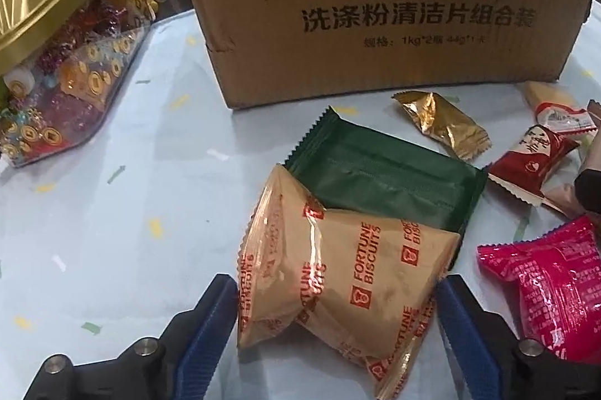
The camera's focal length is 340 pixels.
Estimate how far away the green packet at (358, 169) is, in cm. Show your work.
Physical span ≈ 8.9 cm
Opposite edges: (296, 145), (471, 214)
Span in pixels = √((471 - 296)² + (214 - 145)²) = 188 px
Depth = focal length × physical span / span in pixels = 340 × 8.9 / 188 = 16.1 cm
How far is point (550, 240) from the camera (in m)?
0.121
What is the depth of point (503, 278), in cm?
11.8
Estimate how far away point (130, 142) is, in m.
0.194
